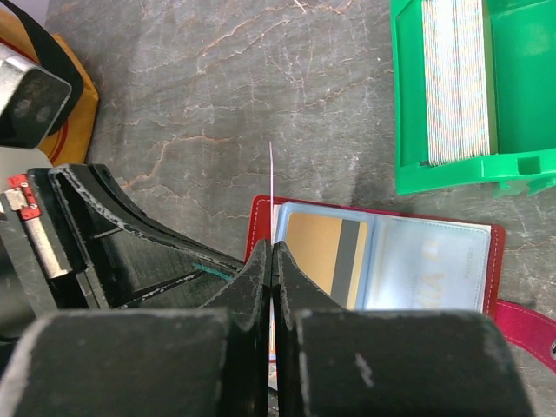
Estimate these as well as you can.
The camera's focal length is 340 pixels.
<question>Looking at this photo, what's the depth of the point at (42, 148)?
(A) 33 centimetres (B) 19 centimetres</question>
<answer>A</answer>
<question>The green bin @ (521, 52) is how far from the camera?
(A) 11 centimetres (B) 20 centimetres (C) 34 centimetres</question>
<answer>B</answer>
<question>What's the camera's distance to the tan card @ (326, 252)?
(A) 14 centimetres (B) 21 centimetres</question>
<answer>B</answer>
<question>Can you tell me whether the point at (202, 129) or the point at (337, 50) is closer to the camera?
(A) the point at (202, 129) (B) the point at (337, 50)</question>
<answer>B</answer>
